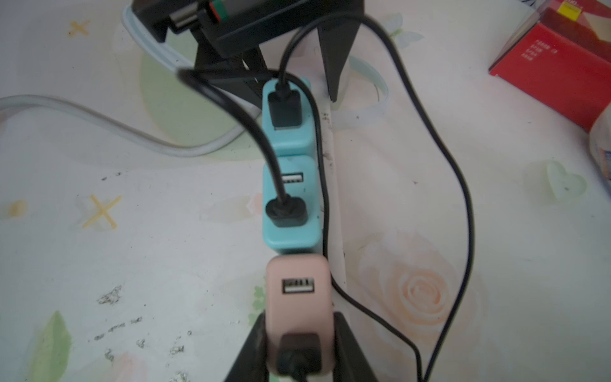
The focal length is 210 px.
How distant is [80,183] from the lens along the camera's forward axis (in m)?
0.166

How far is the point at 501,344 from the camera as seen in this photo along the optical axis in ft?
0.477

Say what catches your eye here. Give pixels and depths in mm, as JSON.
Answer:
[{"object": "pink adapter", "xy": [298, 284], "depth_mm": 83}]

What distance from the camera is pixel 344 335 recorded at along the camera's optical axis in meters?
0.077

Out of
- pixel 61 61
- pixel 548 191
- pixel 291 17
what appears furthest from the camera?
pixel 61 61

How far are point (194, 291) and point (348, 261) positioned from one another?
110mm

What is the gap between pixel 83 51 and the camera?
20.0 cm

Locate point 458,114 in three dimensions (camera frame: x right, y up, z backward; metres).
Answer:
(0.143, 0.072, -0.192)

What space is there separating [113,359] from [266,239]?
139mm

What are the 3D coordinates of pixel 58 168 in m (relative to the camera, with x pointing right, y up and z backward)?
(-0.191, 0.023, -0.169)

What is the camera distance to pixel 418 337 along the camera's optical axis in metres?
0.144

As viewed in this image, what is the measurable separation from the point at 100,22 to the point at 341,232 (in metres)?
0.297

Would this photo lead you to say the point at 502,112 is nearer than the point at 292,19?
No

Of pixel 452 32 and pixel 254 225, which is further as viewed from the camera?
pixel 452 32

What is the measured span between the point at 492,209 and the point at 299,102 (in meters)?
0.177

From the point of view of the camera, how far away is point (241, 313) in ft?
0.476

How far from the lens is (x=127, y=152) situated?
0.174m

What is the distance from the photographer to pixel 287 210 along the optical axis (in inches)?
3.28
